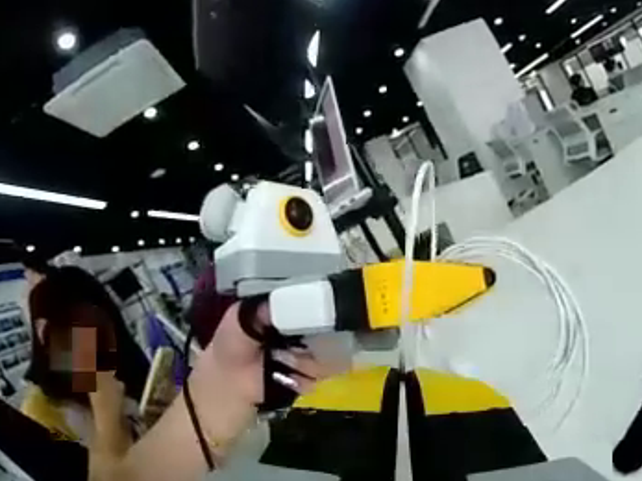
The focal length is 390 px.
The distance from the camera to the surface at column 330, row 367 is 223mm.
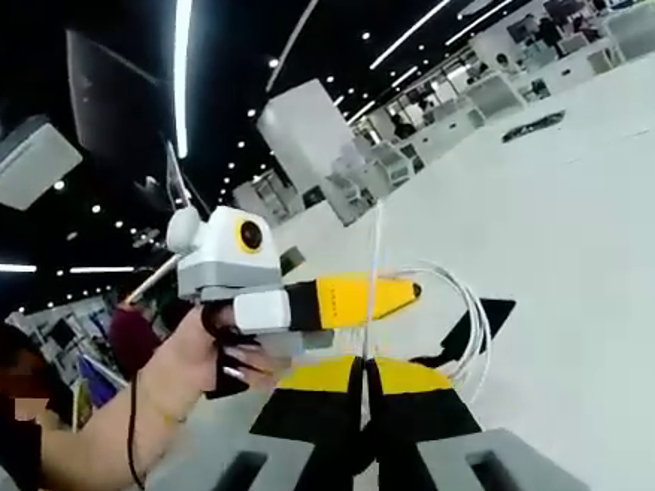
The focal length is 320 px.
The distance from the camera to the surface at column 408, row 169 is 3317mm.
